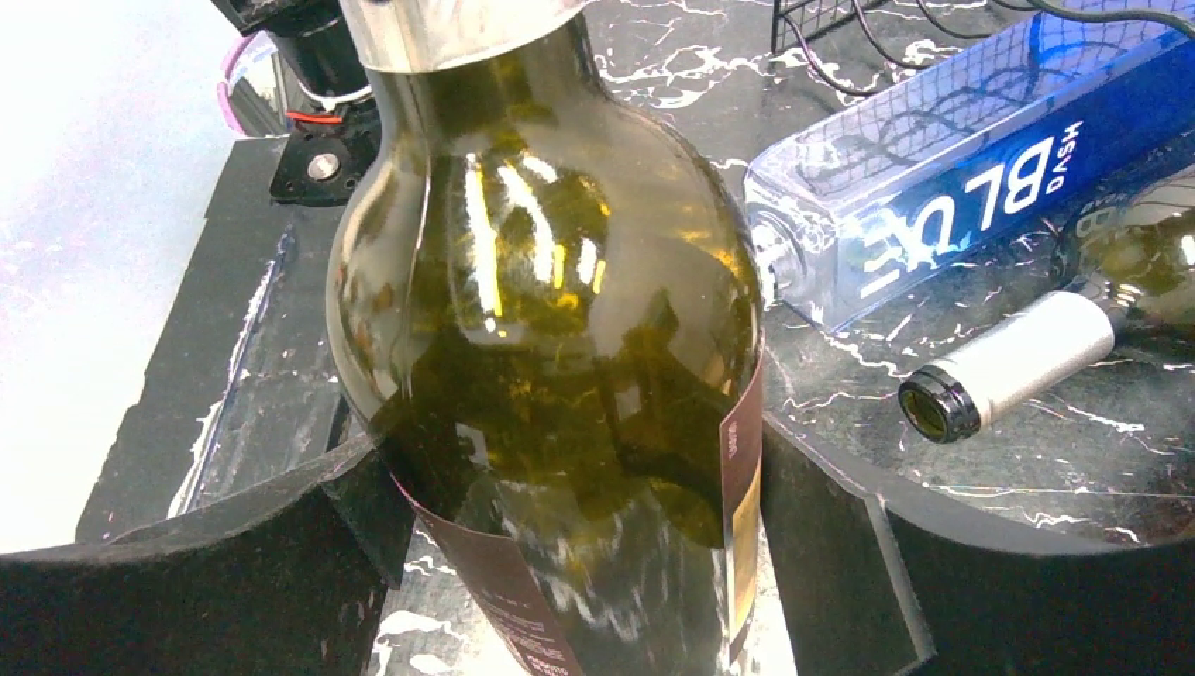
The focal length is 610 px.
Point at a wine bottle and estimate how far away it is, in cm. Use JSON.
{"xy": [546, 303], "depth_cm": 7.9}
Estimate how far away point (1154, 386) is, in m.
0.257
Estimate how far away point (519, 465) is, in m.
0.087
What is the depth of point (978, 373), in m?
0.208
